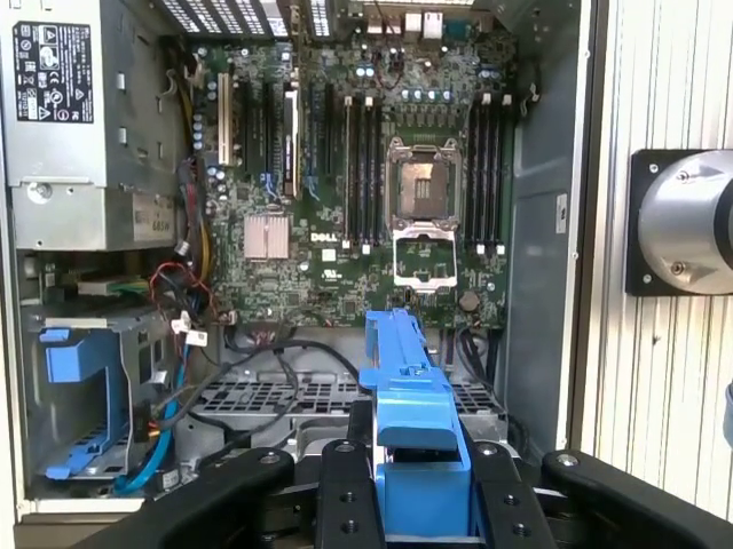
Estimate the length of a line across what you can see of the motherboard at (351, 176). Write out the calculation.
Actual span: about 29.7 cm
Endpoints: (350, 325), (353, 34)
Apparent span = sqrt((353 - 350)^2 + (325 - 34)^2) = 291 px
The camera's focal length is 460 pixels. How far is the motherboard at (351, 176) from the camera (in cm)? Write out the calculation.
Distance from the camera = focal length * actual span / apparent span = 460 * 29.7 / 291 = 46.9 cm
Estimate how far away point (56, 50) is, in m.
0.30
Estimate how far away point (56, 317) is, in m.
0.34
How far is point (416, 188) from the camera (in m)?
0.47
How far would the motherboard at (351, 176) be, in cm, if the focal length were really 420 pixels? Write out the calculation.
Distance from the camera = focal length * actual span / apparent span = 420 * 29.7 / 291 = 42.9 cm
